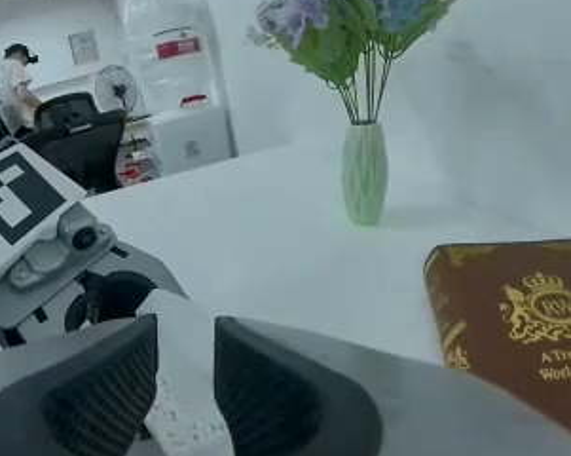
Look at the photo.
Input: Need the camera-distance difference: point x=213, y=23 minus point x=228, y=303. Round it. Use a full sentence.
Output: The extra depth of point x=213, y=23 over point x=228, y=303 is 60 centimetres.
Input: Which is nearer to us in this shot, point x=353, y=35 or point x=38, y=255? Use a full sentence.
Output: Weighing point x=353, y=35 against point x=38, y=255 for camera distance, the nearer is point x=38, y=255.
Input: If I drew a straight line from point x=0, y=12 to point x=228, y=303, how long would it be? Round it. Use a full sentence.
Output: In the real scene, point x=0, y=12 and point x=228, y=303 are separated by 532 centimetres, point to point.
